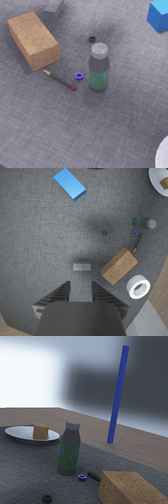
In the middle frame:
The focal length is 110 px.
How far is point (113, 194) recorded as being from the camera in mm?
354

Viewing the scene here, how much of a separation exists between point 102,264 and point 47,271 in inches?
9.85

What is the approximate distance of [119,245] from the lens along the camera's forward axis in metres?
0.415

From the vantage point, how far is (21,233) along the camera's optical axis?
0.399 meters

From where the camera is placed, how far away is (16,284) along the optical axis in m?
0.481

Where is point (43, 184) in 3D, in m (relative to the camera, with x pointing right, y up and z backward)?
(-0.162, 0.272, -0.339)

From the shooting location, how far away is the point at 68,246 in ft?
1.370

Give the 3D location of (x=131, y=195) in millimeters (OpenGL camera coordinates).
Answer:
(193, 226, -353)

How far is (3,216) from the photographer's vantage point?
1.221 feet

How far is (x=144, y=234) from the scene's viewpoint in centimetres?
40.0

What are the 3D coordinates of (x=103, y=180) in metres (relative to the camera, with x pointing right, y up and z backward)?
(0.075, 0.275, -0.338)

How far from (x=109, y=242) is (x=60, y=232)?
19.8 centimetres

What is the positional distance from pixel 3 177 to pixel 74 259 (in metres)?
0.541

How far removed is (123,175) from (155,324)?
149.9 centimetres

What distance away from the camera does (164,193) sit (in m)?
0.325

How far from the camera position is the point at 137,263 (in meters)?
0.440
